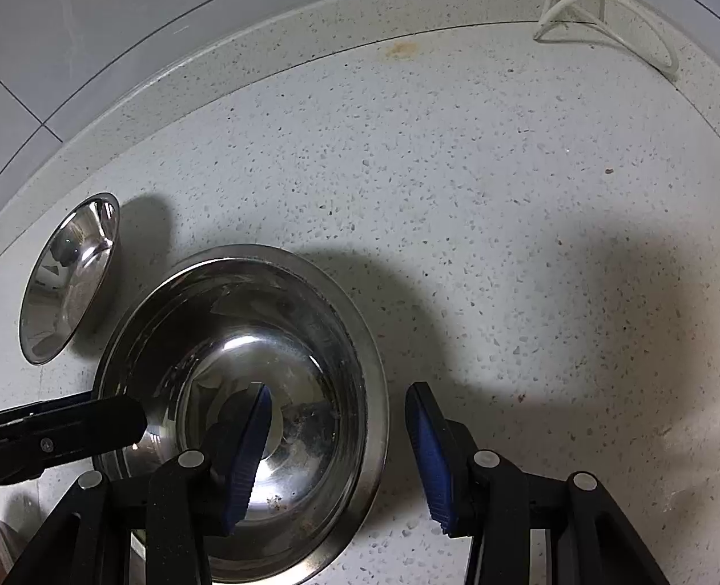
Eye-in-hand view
please estimate depth for the spot at <212, 118>
(Unit: cm) Leave out the unit. 27.3
Tell me which of the spot at <165, 297> and the spot at <356, 523> sits nearer to the lens. spot at <356, 523>
From this vantage point, how far off is the spot at <134, 514>? (Unit: cm) Leave out the unit. 5.8
What's the distance between the spot at <556, 301> and the spot at <165, 297>? (Unit: cm) Leave out the unit. 17.2
